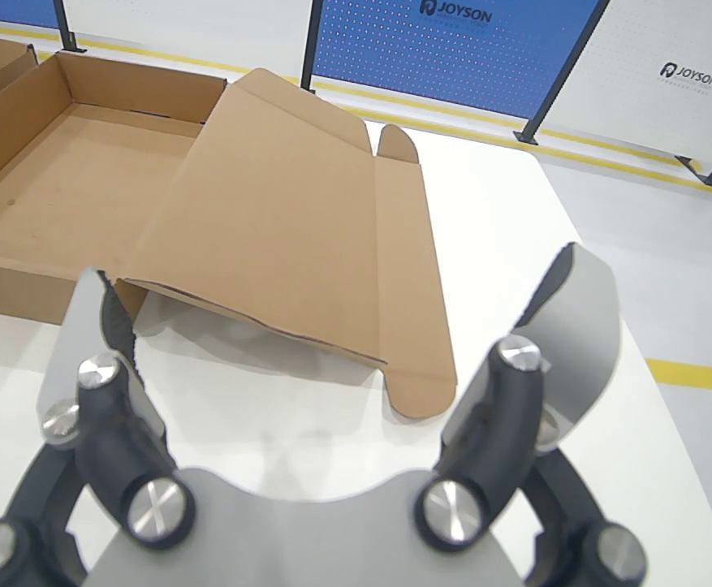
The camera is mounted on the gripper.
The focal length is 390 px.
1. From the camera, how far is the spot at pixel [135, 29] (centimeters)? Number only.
198.7
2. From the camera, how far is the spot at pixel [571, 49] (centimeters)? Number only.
210.5
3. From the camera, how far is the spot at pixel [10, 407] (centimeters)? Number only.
23.6
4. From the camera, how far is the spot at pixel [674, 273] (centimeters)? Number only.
190.5
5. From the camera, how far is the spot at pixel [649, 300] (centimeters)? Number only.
174.1
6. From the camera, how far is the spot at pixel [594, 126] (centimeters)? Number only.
245.4
